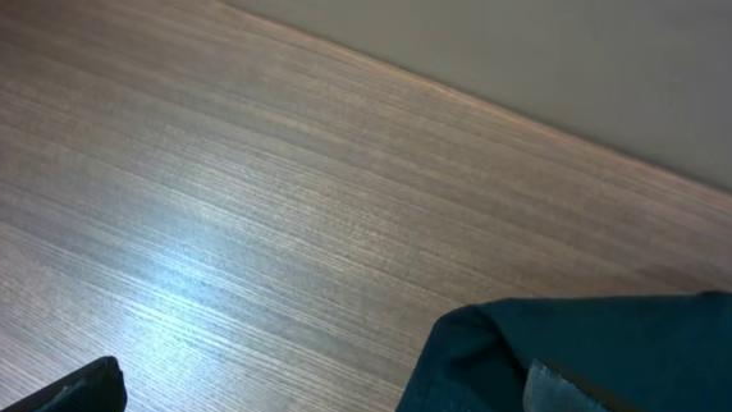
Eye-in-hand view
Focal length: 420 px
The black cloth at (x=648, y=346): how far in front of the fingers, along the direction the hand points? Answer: ~133 mm
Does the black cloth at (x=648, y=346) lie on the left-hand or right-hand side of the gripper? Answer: right
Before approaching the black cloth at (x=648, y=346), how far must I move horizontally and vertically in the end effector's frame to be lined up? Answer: 205 mm to the right / 109 mm down
